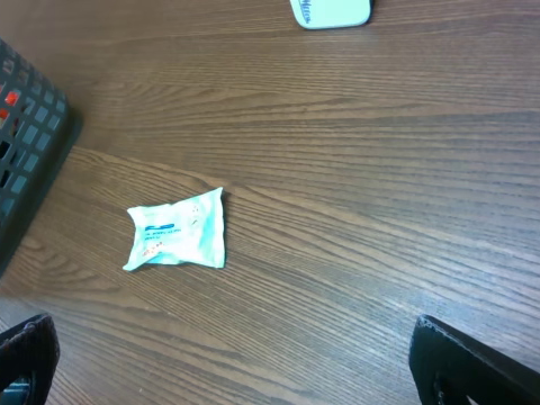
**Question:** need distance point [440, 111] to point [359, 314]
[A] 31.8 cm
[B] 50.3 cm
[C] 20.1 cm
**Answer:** C

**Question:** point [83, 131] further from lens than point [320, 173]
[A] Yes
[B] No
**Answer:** A

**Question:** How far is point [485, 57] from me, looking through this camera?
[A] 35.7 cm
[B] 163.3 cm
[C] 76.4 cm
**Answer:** A

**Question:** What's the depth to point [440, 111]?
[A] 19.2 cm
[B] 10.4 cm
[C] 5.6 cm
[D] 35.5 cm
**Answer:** D

